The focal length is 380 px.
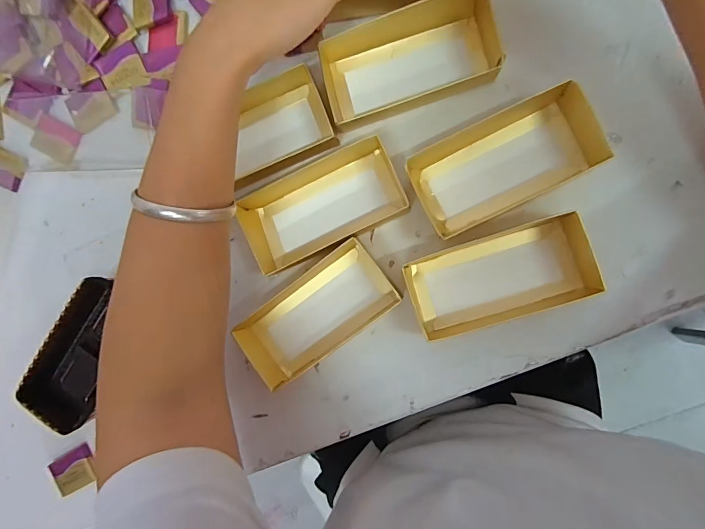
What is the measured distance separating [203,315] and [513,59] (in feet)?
0.902

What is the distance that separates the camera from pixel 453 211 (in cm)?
28.2

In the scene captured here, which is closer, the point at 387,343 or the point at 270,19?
the point at 270,19

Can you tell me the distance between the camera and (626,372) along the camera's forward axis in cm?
93.9

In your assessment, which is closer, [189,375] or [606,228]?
[189,375]

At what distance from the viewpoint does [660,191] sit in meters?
0.260

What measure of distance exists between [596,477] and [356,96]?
294mm

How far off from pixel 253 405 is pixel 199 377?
9.6cm

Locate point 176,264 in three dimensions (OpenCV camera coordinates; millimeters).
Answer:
(-100, 0, 218)

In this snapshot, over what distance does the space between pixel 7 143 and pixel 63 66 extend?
0.300 ft

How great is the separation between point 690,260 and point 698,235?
0.68 inches

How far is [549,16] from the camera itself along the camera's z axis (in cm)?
27.1

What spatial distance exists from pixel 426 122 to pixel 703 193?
189mm

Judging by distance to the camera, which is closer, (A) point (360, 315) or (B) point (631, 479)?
(B) point (631, 479)

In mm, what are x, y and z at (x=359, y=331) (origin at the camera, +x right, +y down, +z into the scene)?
(6, 52, 299)

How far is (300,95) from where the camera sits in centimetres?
29.6

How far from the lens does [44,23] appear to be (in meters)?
0.324

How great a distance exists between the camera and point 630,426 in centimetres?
91.9

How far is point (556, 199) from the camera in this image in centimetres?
27.4

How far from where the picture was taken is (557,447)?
25.4 centimetres

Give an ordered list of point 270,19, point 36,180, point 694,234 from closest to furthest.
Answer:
point 270,19 < point 694,234 < point 36,180

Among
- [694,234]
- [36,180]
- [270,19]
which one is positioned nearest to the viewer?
[270,19]

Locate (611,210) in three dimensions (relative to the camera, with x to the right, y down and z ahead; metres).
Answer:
(0.181, -0.037, 0.268)
